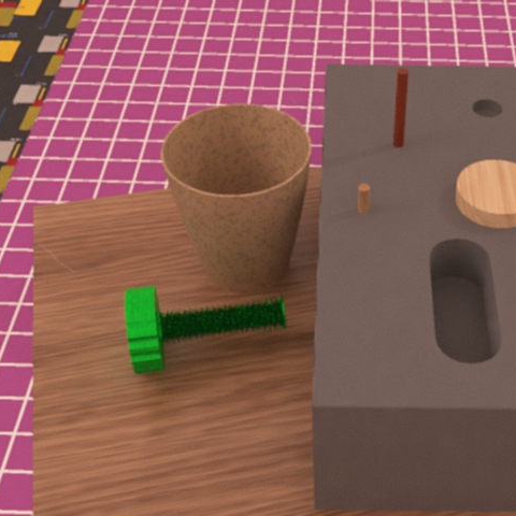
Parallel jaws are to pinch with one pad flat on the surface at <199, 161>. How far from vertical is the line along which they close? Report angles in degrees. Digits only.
81

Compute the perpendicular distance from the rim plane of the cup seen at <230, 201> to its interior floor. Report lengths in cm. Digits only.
6.8

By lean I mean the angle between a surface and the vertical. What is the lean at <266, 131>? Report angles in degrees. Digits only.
8

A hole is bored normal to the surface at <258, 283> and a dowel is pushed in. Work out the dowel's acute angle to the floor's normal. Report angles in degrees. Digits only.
78

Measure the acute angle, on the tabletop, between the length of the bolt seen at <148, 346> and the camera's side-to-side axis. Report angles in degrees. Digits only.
6

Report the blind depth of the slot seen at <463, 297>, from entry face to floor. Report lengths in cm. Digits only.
2.3

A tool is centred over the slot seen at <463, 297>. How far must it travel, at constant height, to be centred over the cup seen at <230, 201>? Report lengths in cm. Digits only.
13.0

